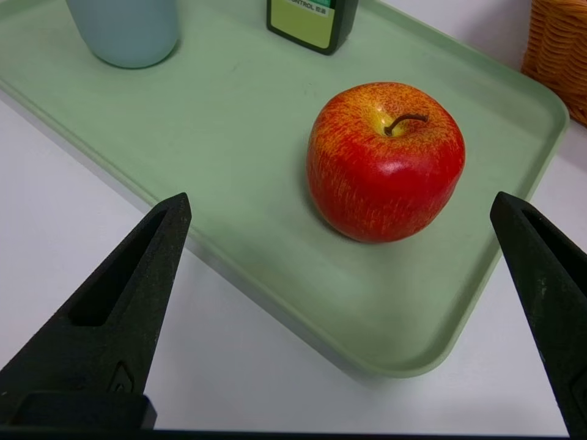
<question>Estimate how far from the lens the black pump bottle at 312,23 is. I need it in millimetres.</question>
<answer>Around 293 millimetres.</answer>
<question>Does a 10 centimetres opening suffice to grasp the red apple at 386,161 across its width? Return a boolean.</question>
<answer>True</answer>
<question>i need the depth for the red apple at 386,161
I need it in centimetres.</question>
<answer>Roughly 17.0 centimetres.</answer>
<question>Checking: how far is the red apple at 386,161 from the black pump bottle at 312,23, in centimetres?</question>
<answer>That's roughly 17.5 centimetres.</answer>
